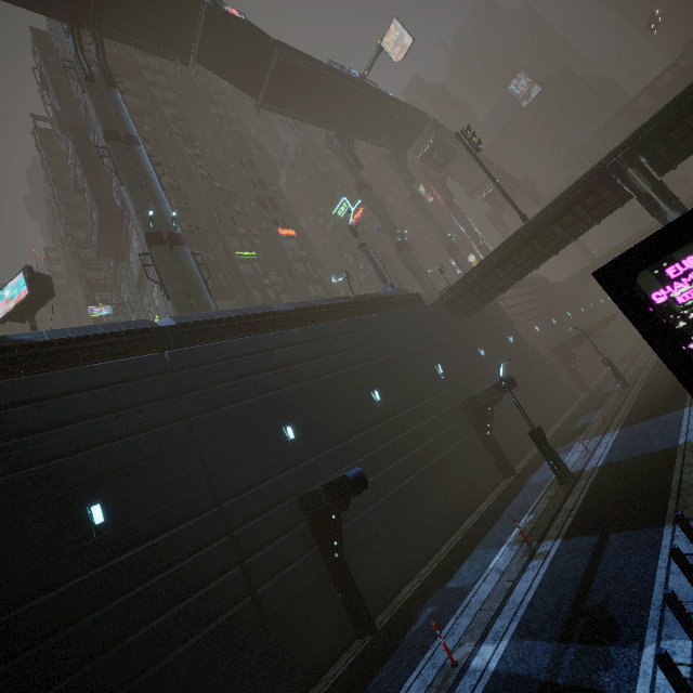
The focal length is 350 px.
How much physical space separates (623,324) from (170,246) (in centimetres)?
6165

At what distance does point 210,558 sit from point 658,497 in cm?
1362

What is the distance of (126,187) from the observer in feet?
71.9

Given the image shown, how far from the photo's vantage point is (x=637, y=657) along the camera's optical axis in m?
6.12

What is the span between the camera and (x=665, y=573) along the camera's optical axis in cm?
756

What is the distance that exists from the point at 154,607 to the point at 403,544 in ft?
30.4

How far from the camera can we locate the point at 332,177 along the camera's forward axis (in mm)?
48812

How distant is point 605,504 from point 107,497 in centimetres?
1576

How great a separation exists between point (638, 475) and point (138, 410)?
17449 mm

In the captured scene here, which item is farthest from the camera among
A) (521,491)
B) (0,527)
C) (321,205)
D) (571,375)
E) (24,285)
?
(321,205)

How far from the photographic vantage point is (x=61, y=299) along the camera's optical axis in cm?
5709

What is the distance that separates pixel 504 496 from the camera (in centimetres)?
1731

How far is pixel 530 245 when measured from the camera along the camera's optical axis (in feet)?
72.0

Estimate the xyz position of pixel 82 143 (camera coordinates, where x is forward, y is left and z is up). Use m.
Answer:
(34.19, 26.01, 20.03)

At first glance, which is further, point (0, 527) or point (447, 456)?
point (447, 456)

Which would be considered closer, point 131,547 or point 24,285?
point 131,547

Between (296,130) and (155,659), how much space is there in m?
56.0

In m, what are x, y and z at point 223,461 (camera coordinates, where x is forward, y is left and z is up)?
(12.41, 4.40, -4.13)

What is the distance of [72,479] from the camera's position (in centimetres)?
980

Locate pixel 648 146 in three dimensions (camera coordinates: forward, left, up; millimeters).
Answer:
(17062, -14850, 9838)

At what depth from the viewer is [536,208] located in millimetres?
61656

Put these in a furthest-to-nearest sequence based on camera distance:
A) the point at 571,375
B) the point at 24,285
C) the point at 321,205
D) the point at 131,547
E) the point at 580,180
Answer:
the point at 321,205
the point at 571,375
the point at 24,285
the point at 580,180
the point at 131,547

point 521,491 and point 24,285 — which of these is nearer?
point 521,491
